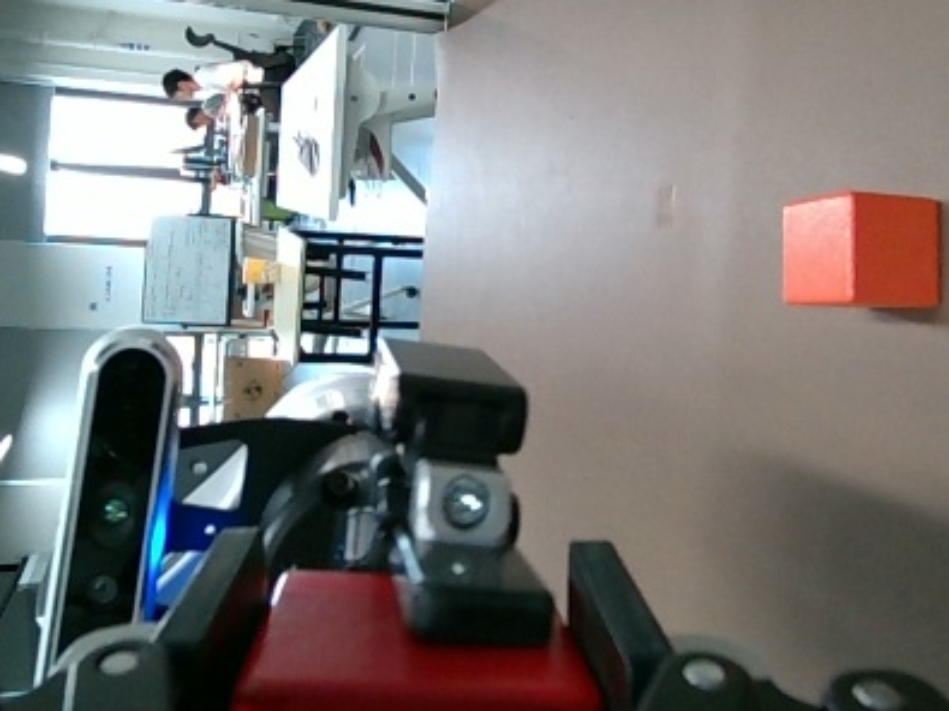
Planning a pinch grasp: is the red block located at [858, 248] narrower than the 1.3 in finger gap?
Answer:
no
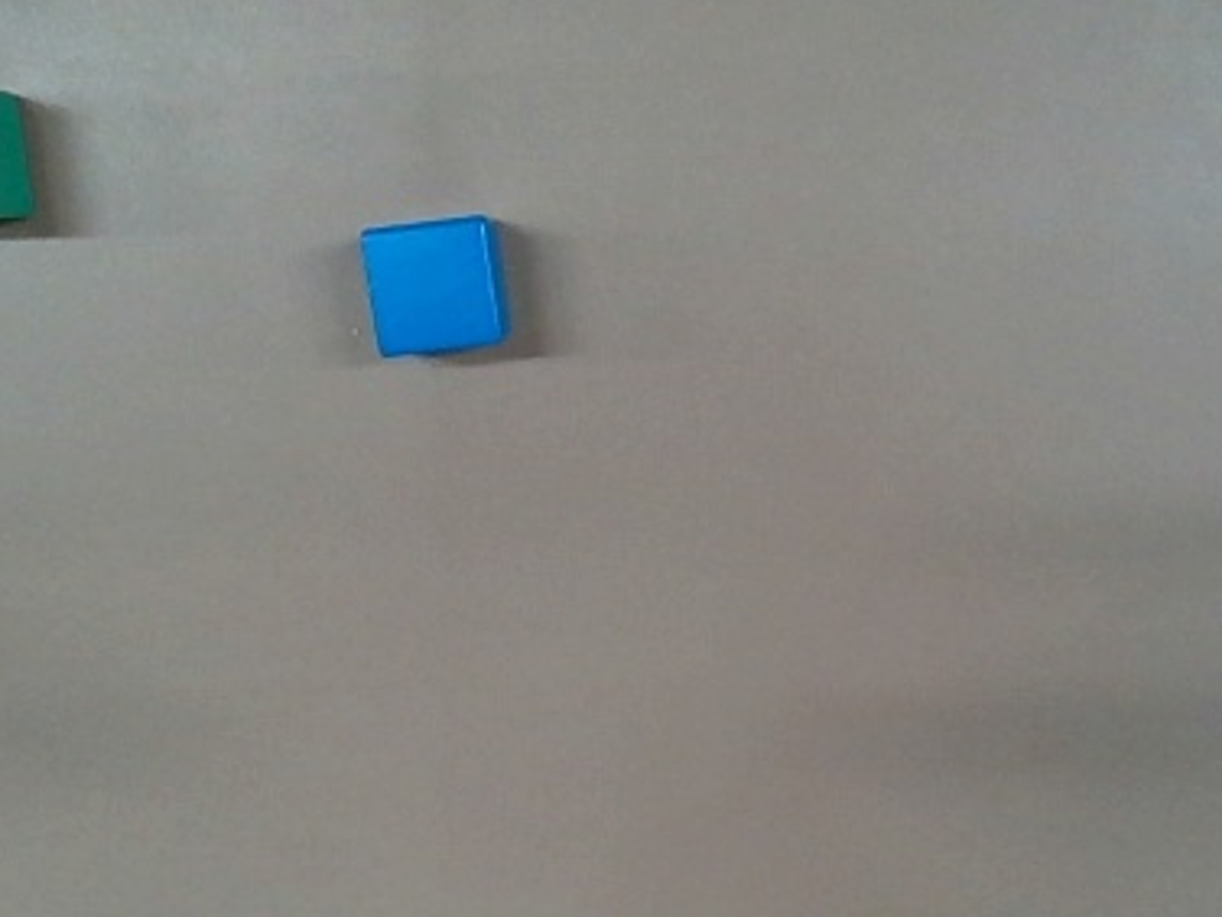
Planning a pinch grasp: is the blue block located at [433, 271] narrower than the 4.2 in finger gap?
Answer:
yes
